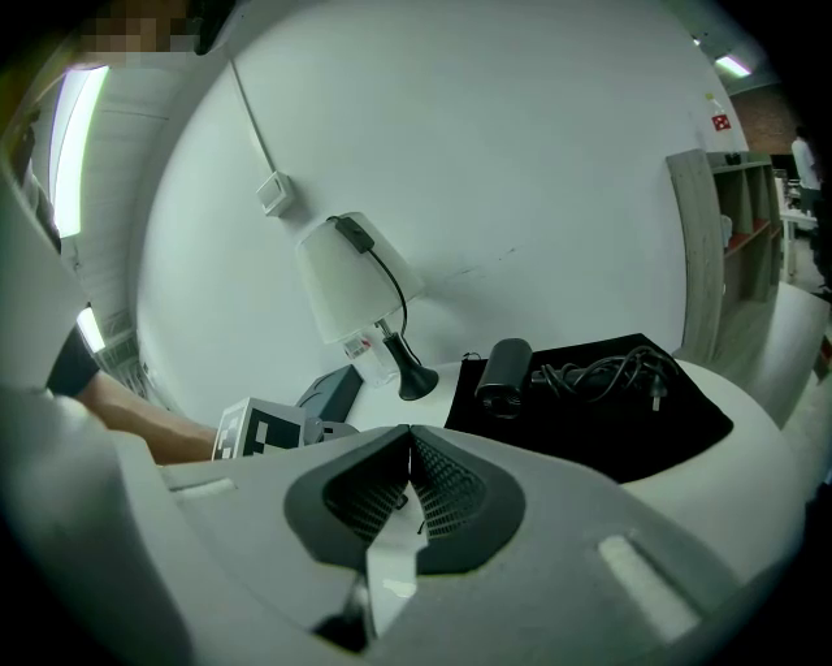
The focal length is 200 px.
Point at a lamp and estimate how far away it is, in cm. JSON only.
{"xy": [356, 281], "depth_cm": 26.6}
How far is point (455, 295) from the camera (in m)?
0.442
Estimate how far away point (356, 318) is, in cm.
26.9
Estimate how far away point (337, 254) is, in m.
0.262
